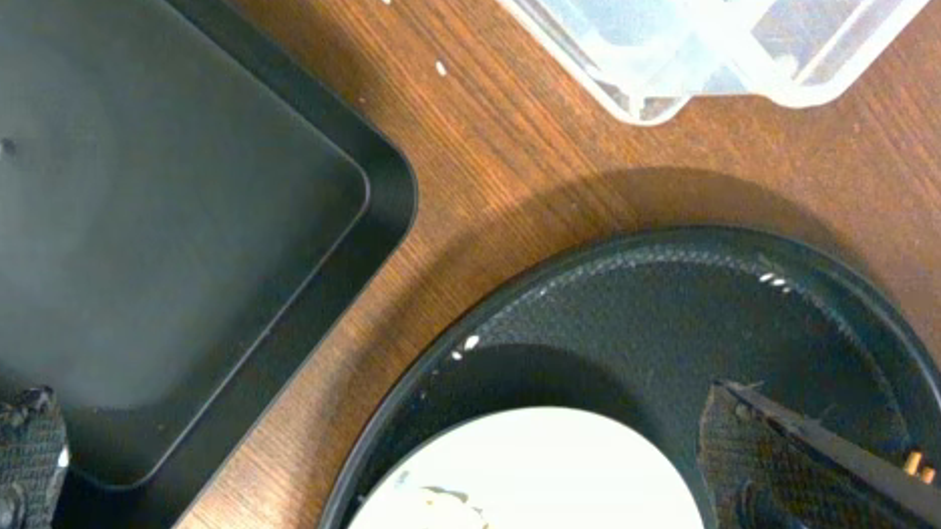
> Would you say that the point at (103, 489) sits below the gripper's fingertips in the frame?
yes
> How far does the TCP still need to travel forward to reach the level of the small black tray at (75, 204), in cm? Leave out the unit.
15.3
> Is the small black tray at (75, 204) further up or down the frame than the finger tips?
up
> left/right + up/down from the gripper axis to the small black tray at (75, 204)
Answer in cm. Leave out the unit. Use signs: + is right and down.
(-12.1, 4.5)
